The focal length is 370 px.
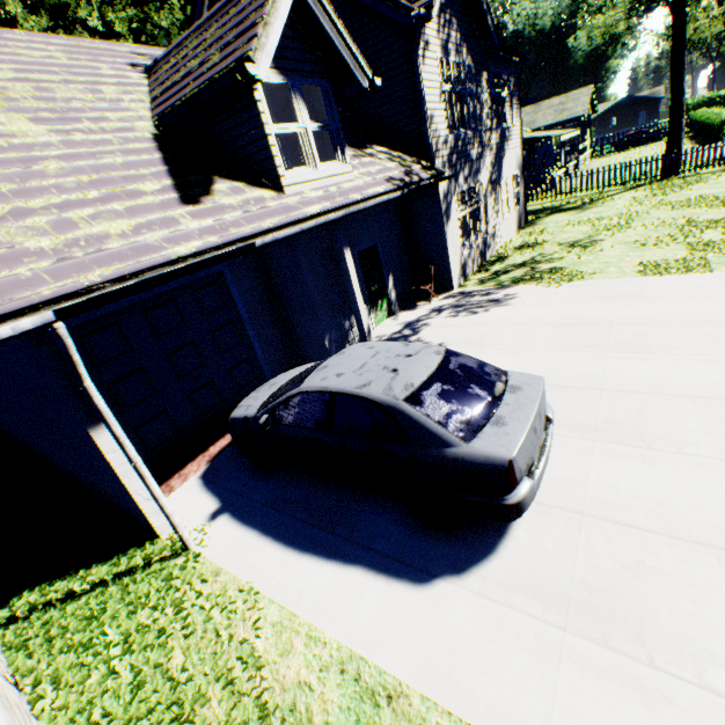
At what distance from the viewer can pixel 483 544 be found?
393 centimetres

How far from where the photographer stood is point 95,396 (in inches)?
153

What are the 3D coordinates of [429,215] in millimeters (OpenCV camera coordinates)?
(1999, -4404, 11143)

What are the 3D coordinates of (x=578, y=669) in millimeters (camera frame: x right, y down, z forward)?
(1645, 2344, 2837)

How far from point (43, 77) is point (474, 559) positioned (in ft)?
32.1

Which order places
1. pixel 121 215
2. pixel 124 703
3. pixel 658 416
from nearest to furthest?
pixel 124 703, pixel 121 215, pixel 658 416

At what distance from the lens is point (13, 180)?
4.32 m

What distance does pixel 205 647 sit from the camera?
367 centimetres

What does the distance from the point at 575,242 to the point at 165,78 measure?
43.3 feet

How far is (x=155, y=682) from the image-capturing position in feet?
11.5

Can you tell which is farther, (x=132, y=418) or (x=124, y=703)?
(x=132, y=418)

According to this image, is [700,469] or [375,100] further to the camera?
[375,100]

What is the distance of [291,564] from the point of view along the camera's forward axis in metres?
4.30

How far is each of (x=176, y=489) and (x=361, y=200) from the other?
6.25m

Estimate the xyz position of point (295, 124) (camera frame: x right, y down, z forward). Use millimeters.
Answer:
(-1222, -4355, 6769)

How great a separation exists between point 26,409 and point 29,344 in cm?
321

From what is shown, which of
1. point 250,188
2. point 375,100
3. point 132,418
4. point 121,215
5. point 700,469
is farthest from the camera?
point 375,100

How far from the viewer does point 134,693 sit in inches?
135

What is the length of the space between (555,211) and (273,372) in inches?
718

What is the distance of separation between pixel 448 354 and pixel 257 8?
18.5 ft

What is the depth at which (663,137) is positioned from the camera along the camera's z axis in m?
40.7

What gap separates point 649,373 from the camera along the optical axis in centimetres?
577

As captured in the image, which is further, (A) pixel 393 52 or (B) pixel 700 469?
(A) pixel 393 52
